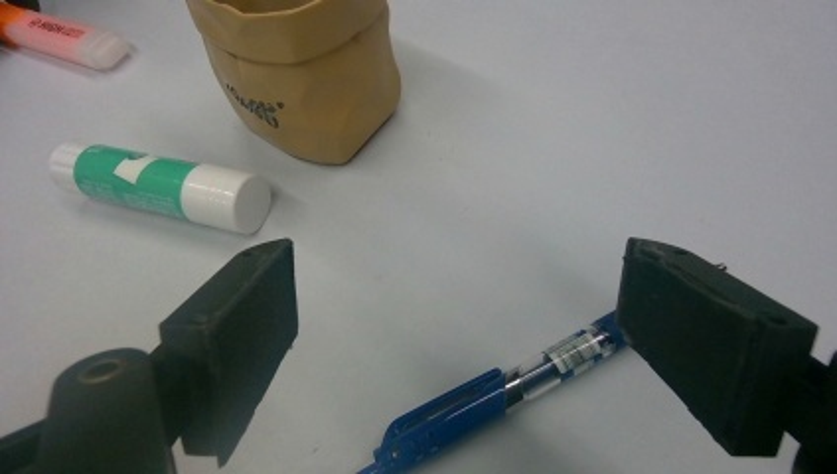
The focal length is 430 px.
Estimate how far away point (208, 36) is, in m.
0.157
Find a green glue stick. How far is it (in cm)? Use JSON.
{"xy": [208, 194], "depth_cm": 16.7}
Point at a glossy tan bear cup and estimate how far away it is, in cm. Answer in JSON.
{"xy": [301, 52], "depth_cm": 14.8}
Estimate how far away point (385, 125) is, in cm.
21.2
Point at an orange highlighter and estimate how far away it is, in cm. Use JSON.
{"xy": [87, 46], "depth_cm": 24.6}
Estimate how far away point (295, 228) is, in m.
0.185
